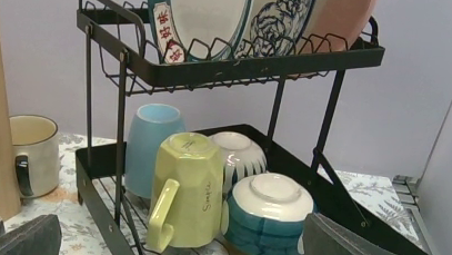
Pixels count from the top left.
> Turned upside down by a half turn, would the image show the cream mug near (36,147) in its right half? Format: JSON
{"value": "yes"}
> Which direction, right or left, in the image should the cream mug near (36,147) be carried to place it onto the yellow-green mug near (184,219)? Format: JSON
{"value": "right"}
